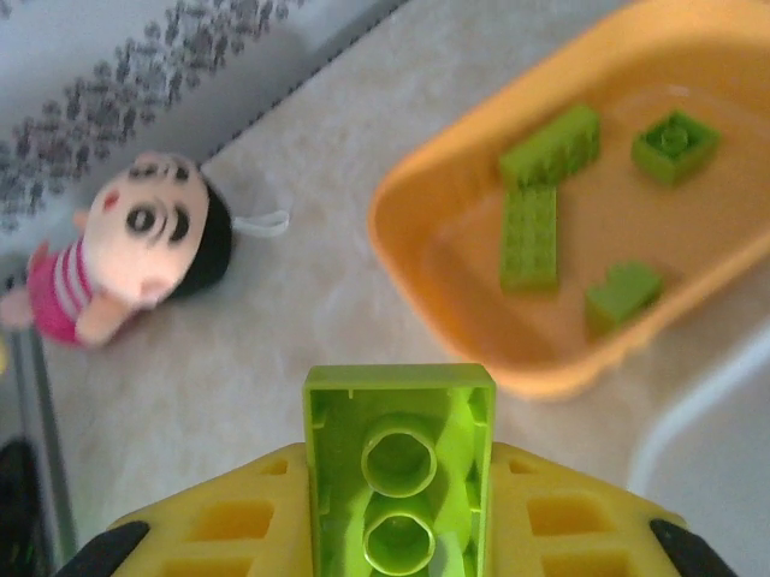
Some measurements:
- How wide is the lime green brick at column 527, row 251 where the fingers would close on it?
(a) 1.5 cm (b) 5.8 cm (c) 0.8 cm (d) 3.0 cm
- (d) 3.0 cm
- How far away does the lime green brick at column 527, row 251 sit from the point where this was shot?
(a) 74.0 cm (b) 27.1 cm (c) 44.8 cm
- (b) 27.1 cm
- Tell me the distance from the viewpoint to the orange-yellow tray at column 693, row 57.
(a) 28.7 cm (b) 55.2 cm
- (a) 28.7 cm
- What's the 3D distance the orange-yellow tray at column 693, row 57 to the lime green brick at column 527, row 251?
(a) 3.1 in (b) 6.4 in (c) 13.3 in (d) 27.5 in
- (b) 6.4 in
